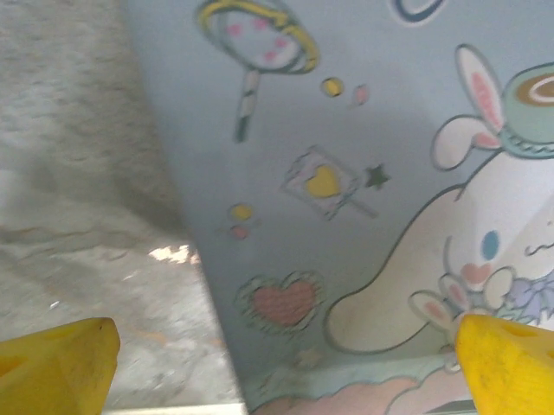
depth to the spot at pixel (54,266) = 13.1 cm
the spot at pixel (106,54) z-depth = 11.8 cm
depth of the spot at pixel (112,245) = 13.4 cm
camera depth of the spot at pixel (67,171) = 12.4 cm
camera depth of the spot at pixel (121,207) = 13.1 cm
